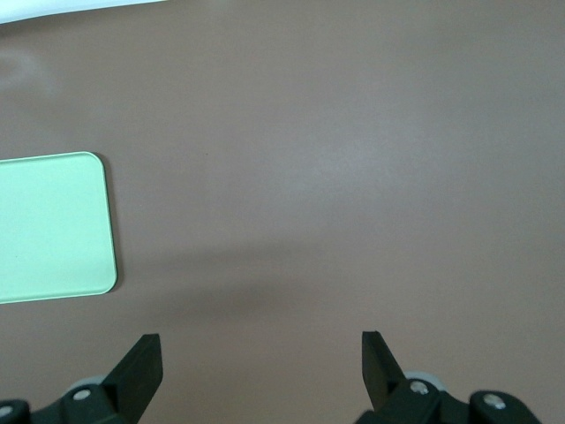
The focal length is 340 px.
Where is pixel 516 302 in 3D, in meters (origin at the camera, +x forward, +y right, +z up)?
(0.622, 0.427, -0.164)

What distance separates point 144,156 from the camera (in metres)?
0.63

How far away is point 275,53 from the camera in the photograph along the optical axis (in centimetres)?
61.6

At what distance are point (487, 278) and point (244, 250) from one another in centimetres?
44.9

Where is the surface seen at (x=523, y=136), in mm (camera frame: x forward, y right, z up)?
(609, 431, 138)

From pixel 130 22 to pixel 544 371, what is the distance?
39.22 inches

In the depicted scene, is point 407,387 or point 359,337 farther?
point 359,337

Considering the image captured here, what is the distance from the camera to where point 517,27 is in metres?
0.60

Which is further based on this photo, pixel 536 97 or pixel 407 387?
pixel 536 97

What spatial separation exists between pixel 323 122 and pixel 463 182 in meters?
0.28

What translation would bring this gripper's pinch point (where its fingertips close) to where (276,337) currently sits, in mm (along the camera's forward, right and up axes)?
(472, -4, -172)

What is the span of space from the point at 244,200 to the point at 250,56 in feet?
0.86

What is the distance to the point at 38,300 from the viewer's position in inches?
25.41

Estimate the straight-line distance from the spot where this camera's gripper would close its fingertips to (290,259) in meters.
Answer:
0.47

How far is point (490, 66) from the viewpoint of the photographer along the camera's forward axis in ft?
1.99

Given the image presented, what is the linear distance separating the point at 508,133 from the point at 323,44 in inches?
14.60

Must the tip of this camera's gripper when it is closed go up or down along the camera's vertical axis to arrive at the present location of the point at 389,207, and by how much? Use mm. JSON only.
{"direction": "up", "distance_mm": 71}

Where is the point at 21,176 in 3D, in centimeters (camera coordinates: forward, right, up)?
(63.3, -49.2, 6.9)

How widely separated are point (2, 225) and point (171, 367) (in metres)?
0.42

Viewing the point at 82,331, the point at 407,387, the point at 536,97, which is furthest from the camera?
the point at 82,331

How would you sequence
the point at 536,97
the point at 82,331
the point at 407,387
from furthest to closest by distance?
1. the point at 82,331
2. the point at 536,97
3. the point at 407,387

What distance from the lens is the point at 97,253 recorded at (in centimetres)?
63.5

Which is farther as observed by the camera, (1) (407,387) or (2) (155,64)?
(2) (155,64)

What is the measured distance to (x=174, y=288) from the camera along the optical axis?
2.092 feet

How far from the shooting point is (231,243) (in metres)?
0.63

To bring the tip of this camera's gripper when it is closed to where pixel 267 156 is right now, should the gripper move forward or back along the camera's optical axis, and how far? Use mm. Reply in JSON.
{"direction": "forward", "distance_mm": 460}

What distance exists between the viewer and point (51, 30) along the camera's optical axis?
0.62 metres
